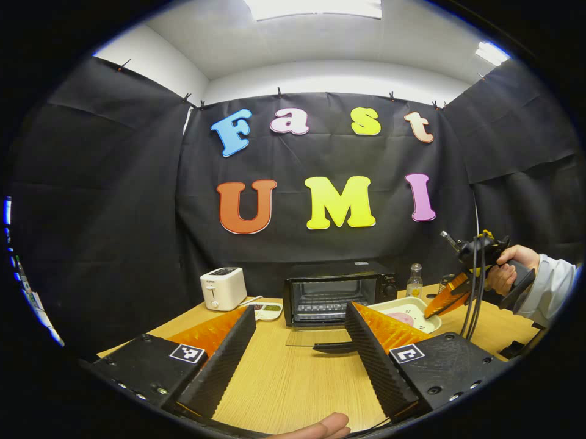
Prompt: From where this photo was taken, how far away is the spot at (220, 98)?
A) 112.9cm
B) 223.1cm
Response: A

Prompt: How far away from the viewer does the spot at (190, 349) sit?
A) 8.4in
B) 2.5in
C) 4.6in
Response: B

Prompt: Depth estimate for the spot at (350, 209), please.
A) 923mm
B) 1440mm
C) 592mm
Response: A

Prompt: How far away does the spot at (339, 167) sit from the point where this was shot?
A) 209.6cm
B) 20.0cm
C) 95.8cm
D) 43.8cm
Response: C

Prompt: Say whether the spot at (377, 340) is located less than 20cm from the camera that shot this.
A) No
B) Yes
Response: B

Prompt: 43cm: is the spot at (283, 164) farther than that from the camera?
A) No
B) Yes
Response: B

